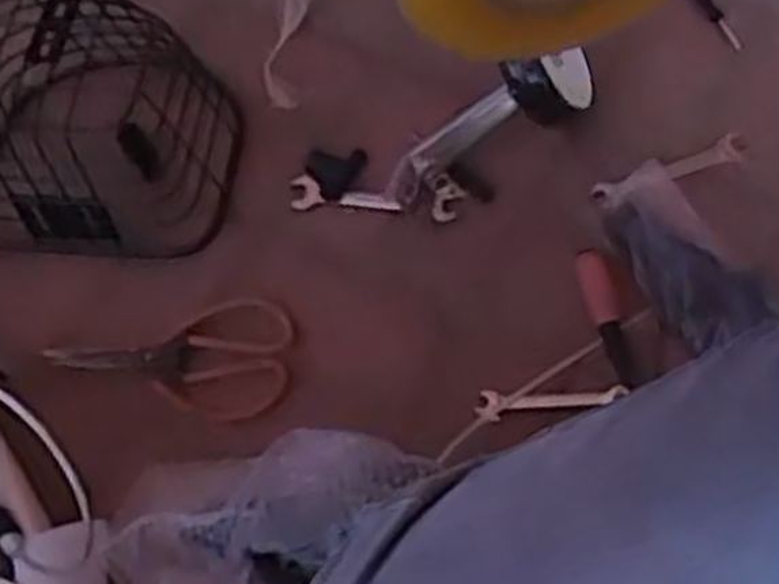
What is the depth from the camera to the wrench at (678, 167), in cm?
95.4
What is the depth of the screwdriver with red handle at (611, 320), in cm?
89.2
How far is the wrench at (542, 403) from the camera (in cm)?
87.2
